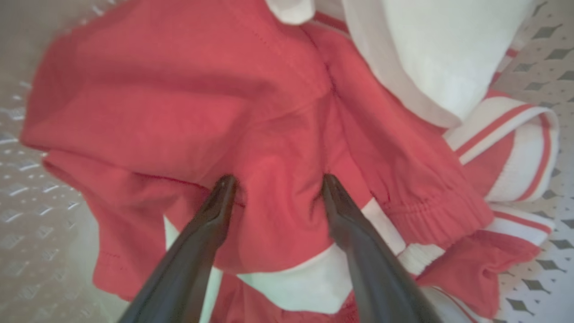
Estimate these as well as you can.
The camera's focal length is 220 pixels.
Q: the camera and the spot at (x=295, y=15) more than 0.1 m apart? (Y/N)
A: N
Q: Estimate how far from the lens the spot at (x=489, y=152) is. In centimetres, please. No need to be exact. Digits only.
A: 11
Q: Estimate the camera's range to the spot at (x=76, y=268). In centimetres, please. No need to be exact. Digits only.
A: 19
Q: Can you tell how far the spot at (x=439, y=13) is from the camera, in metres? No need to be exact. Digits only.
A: 0.08
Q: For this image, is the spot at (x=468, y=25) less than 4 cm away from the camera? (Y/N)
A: N
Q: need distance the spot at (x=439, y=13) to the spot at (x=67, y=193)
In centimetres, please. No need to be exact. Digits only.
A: 29
